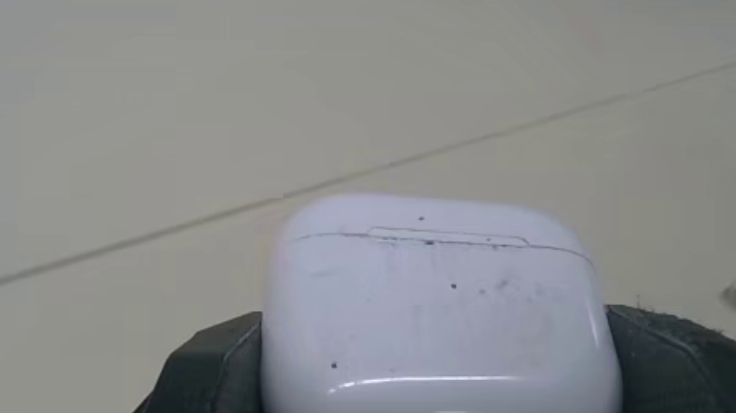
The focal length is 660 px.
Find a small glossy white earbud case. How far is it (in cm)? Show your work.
Pixel: (440, 337)
Edge pixels: (263, 325), (613, 349)
Size in pixels = sqrt((613 - 263)^2 + (349 - 325)^2) = 351 px
Physical size: about 4.8 cm
Depth = focal length * physical size / size in pixels = 660 * 4.8 / 351 = 9.0 cm
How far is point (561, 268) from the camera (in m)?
0.10
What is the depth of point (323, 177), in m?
0.26
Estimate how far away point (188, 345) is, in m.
0.09
